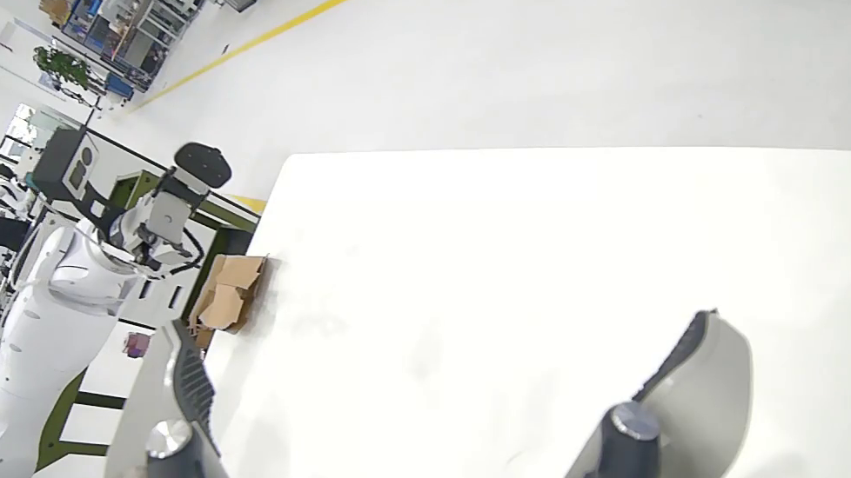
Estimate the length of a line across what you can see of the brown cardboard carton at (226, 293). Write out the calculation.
Actual span ≈ 14.1 cm
Edge pixels: (214, 328), (240, 256)
Span in pixels = √((240 - 214)² + (328 - 256)²) = 77 px
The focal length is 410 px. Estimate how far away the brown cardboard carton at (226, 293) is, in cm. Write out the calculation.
Depth = focal length · actual span / span in pixels = 410 · 14.1 / 77 = 75.1 cm
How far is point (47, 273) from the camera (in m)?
0.486
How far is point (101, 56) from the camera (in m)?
4.417
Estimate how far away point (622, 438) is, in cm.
7.2
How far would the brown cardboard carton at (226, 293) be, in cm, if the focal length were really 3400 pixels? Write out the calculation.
Depth = focal length · actual span / span in pixels = 3400 · 14.1 / 77 = 622.6 cm
